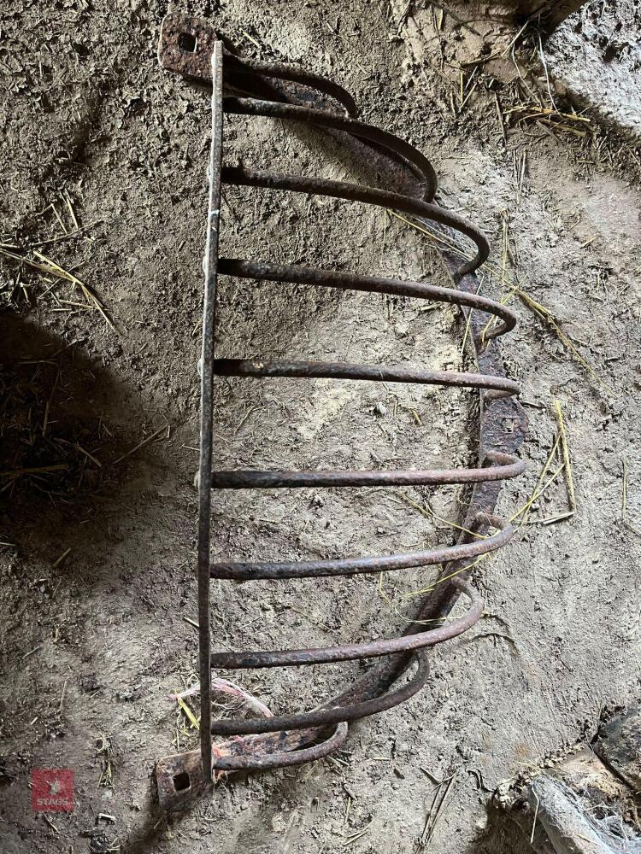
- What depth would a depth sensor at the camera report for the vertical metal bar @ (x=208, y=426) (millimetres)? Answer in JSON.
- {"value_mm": 684}
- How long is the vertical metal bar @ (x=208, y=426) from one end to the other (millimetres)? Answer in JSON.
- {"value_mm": 670}
